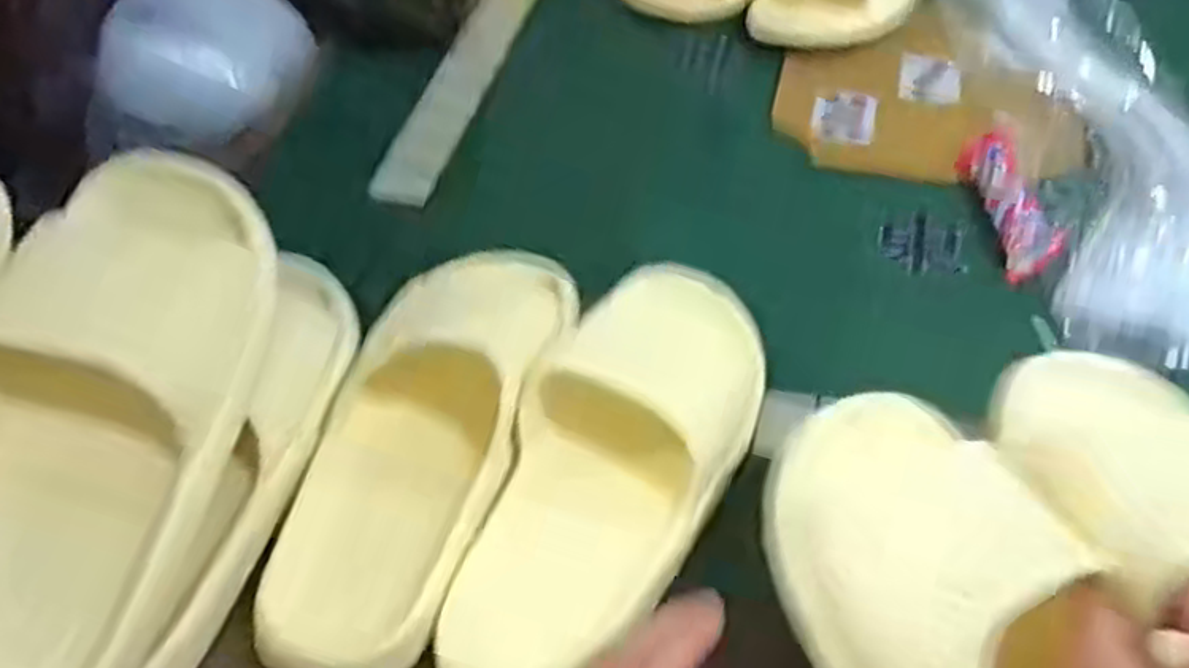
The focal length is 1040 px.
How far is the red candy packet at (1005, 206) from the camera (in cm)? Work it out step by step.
Opposite edges: (976, 137), (1043, 271)
Actual size ~ 9.4 cm
Size in pixels = sqrt((1043 - 976)**2 + (271 - 137)**2) = 150 px
Distance from the camera = focal length * actual size / size in pixels = 1040 * 9.4 / 150 = 65.2 cm
